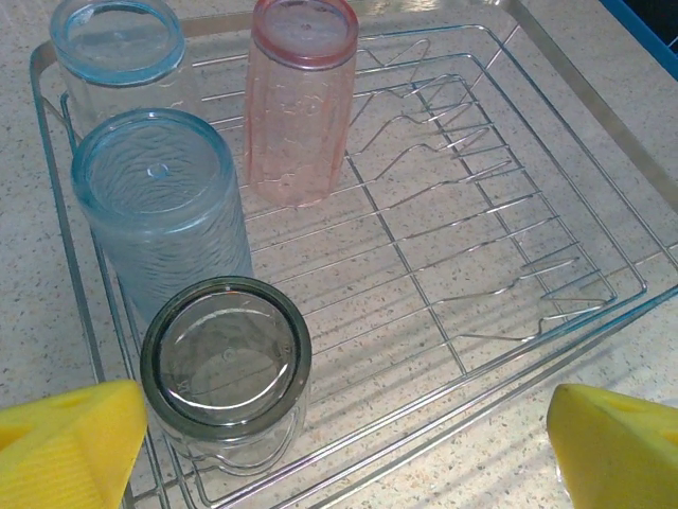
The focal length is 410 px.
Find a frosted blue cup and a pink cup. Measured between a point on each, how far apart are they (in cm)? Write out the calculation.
Frosted blue cup: at (160, 212), depth ≈ 16.7 cm
Pink cup: at (299, 95), depth ≈ 24.2 cm
Offset in the image plane ≈ 9.1 cm
Depth offset = 24.2 − 16.7 = 7.5 cm
Total distance = √(offset in the image plane² + depth offset²) = √(9.1² + 7.5²) = 11.8 cm
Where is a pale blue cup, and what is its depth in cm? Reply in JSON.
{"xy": [118, 44], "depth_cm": 20.1}
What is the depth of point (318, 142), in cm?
28.0
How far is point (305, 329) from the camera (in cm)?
15.8
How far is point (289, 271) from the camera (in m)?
0.341
